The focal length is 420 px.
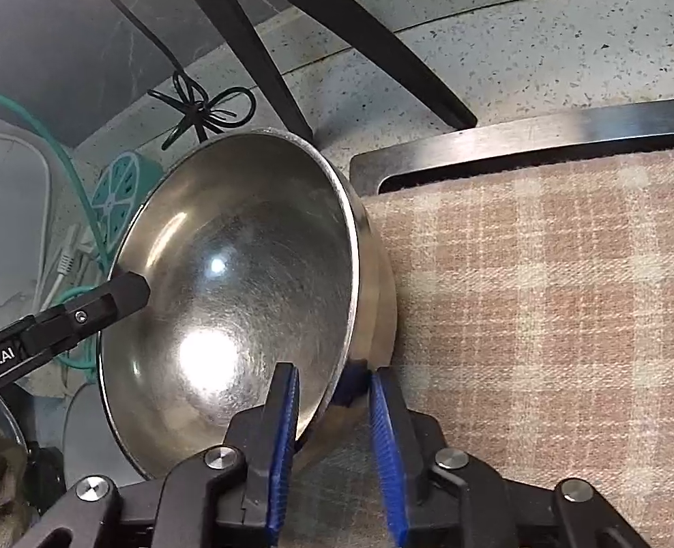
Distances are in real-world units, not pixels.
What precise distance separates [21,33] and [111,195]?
0.191m

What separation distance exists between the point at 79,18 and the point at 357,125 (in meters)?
0.243

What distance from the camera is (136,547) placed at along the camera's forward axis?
0.061 metres

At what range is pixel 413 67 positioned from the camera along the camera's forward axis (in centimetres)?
18.1

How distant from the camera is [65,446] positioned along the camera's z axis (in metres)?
0.217

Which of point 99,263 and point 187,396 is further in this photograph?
point 99,263

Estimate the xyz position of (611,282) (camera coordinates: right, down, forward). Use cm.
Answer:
(10.4, 0.3, 13.5)

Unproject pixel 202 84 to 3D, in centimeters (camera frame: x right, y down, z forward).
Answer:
(-11.6, -16.4, 32.5)

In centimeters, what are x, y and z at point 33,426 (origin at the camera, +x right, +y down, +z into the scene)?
(-44.2, 22.5, 46.8)

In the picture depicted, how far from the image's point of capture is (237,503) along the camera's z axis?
68mm

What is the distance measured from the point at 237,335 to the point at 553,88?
0.677 feet

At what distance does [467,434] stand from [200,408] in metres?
0.114

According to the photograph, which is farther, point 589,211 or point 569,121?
point 569,121

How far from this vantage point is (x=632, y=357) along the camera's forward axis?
4.87 inches

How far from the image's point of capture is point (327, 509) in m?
0.175

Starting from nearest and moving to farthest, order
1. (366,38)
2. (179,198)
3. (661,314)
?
(661,314) → (366,38) → (179,198)

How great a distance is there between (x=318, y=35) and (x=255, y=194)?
16.4 cm

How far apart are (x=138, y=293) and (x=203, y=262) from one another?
35mm

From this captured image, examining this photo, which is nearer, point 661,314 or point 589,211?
point 661,314

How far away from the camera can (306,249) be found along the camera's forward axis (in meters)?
0.164

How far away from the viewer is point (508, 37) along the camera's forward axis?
21.1 centimetres

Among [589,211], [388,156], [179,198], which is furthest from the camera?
[388,156]

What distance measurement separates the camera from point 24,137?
1.291ft
